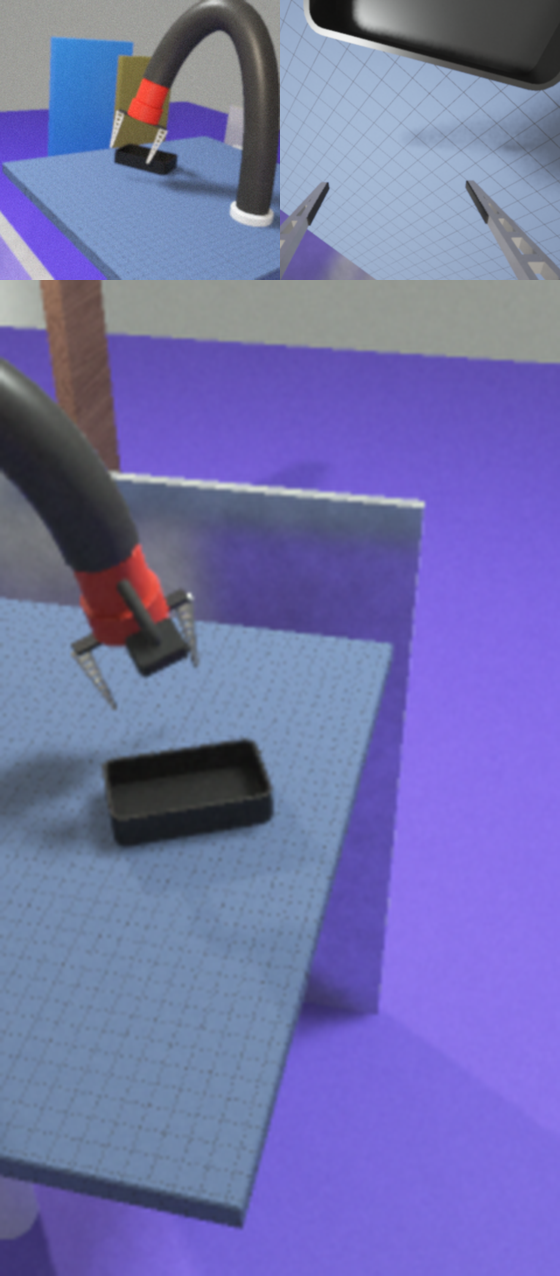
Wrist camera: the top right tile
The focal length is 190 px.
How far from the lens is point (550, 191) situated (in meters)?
0.20

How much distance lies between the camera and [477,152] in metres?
0.19

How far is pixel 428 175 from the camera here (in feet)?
0.68

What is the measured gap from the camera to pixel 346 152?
208mm

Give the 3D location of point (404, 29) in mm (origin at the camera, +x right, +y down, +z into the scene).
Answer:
(-13, -84, 141)

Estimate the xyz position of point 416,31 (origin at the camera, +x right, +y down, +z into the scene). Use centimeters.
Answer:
(-0.4, -8.1, 14.1)

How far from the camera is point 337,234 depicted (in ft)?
0.93

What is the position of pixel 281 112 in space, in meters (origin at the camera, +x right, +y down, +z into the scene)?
(-0.152, -0.031, 0.194)

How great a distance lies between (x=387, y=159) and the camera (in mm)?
204

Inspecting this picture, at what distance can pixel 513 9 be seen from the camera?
13.0cm

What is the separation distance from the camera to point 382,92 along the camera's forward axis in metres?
0.17

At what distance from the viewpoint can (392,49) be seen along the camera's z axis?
0.12 metres
